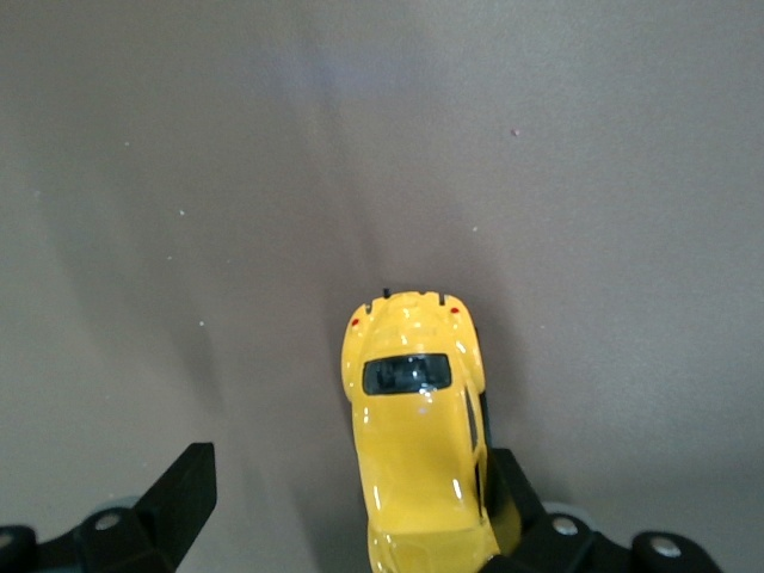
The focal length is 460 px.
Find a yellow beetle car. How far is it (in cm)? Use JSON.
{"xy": [412, 364], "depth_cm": 13.7}
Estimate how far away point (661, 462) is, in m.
0.156
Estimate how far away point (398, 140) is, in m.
0.153
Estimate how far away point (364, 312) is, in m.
0.154
